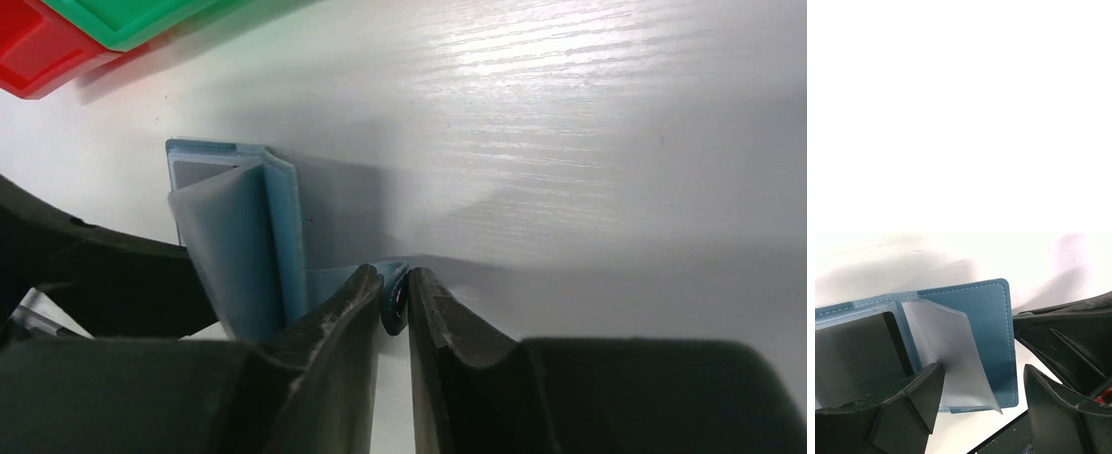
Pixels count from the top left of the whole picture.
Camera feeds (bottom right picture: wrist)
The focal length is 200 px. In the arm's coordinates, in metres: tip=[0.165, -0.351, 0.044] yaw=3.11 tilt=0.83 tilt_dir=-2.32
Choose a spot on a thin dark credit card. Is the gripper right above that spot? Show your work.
Thin dark credit card: pixel (845, 357)
Spot straight below the gripper: (980, 366)
Offset right in the picture ≈ -0.082 m
Offset up in the picture ≈ 0.016 m
Picture right, in the arm's axes = (cos(yaw), sin(yaw)) = (cos(3.11), sin(3.11)) = (-1.000, 0.032)
Picture up, in the arm's axes = (-sin(yaw), cos(yaw)) = (-0.032, -1.000)
Move = offset right × picture right + offset up × picture up = -0.082 × (-1.000, 0.032) + 0.016 × (-0.032, -1.000) = (0.081, -0.019) m
New position = tip + move = (0.165, -0.351) + (0.081, -0.019) = (0.246, -0.370) m
Distance to move = √(0.081² + (-0.019)²) = 0.083 m
Lined up (within 0.02 m)? 0.083 ≥ 0.02, so no
